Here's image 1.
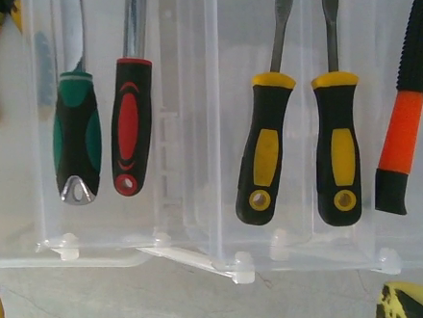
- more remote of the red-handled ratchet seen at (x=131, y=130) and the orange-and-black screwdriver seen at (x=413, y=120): red-handled ratchet
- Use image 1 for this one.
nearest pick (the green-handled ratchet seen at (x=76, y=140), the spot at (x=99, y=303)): green-handled ratchet seen at (x=76, y=140)
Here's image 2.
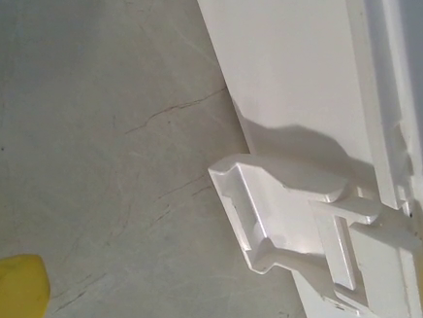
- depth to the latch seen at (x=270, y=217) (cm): 13.0
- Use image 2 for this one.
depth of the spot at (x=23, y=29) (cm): 9.7
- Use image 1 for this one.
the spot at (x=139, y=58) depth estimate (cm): 18.2
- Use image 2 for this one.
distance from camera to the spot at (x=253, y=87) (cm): 12.0
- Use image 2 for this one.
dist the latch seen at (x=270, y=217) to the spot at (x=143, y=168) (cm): 4.5
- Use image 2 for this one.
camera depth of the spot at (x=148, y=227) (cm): 13.0
